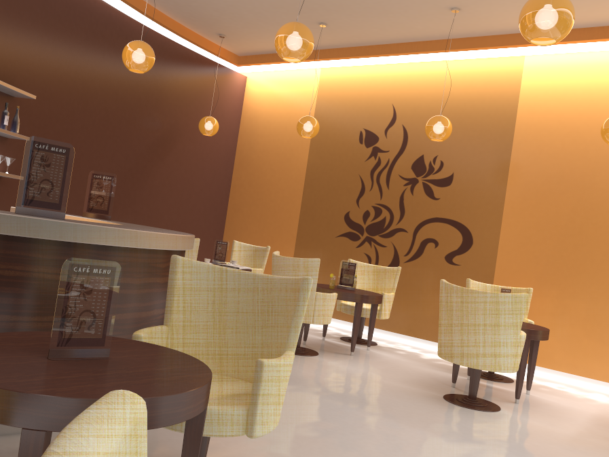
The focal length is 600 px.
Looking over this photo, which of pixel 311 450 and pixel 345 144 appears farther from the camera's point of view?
pixel 345 144

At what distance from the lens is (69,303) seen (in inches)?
77.8

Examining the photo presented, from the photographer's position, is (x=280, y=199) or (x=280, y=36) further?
(x=280, y=199)

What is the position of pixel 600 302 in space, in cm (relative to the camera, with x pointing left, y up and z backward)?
(-334, -84, -689)

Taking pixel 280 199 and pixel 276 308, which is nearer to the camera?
pixel 276 308

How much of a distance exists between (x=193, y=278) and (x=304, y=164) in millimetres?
6575

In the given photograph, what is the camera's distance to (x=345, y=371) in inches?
227

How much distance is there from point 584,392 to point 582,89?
348cm

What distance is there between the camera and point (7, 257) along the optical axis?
2.89 metres

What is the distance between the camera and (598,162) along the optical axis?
7042 millimetres

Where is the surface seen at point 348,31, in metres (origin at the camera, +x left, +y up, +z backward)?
(-0.58, 2.62, -8.00)

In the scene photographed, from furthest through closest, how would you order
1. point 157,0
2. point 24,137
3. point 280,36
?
1. point 157,0
2. point 24,137
3. point 280,36

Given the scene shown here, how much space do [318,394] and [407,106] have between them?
198 inches

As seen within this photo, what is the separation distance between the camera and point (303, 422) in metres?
3.95

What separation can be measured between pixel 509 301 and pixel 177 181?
19.0 ft

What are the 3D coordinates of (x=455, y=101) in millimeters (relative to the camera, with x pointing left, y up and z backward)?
(-2016, 1700, -8105)

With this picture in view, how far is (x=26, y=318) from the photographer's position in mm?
2963

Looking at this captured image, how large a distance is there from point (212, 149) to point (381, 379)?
545 cm

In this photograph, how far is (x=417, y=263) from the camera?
26.9 feet

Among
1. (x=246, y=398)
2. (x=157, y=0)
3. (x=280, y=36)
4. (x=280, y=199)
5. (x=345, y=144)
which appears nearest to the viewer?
(x=246, y=398)

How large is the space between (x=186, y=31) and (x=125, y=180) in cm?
238

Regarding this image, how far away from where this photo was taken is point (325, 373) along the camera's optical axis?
218 inches

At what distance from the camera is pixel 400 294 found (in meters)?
8.29
